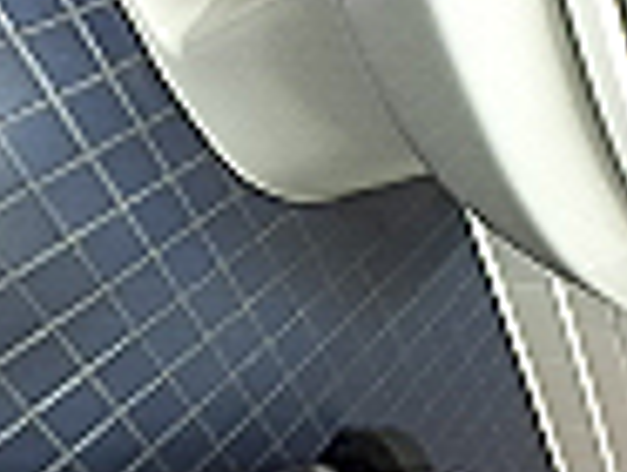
Question: Say the depth of the surface at column 91, row 387. Round it.
Answer: 55 cm.

Question: How much distance separates the camera from the bowl seen at column 394, row 77? Round it.
Answer: 31 cm.

Question: Need to know if the surface at column 461, row 252 is further from the camera than the surface at column 562, row 428. Yes or no?
Answer: No.

Question: From where this photo was taken, how far away is the surface at column 320, row 138? Round it.
Answer: 53 cm.

Question: Could you check which is nearer to the camera, the surface at column 380, row 468 or the surface at column 333, row 165?
Answer: The surface at column 333, row 165.

Question: Camera distance of the surface at column 569, row 354? Round it.
Answer: 90 cm.

